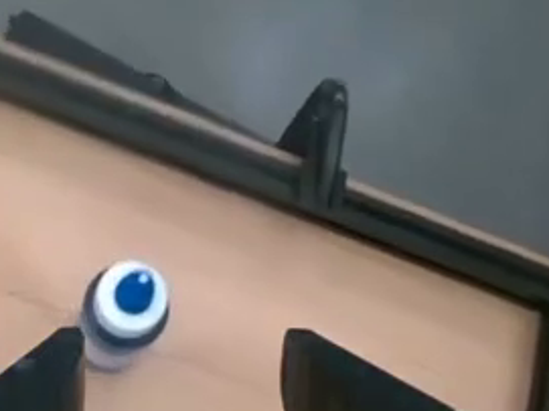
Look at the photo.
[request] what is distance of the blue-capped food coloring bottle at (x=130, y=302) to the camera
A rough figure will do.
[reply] Around 235 mm.
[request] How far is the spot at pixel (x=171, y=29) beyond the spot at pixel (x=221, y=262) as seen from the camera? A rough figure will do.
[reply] Around 1054 mm.
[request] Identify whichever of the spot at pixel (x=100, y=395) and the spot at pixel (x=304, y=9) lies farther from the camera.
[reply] The spot at pixel (x=304, y=9).
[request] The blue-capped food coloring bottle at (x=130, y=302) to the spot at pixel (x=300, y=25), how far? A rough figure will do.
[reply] Around 1344 mm.
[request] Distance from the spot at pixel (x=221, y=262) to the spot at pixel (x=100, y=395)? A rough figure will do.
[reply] Around 95 mm.
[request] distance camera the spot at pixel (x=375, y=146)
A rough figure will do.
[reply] Around 1445 mm.
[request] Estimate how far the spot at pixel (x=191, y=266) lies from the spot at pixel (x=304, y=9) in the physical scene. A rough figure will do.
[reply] Around 1272 mm.
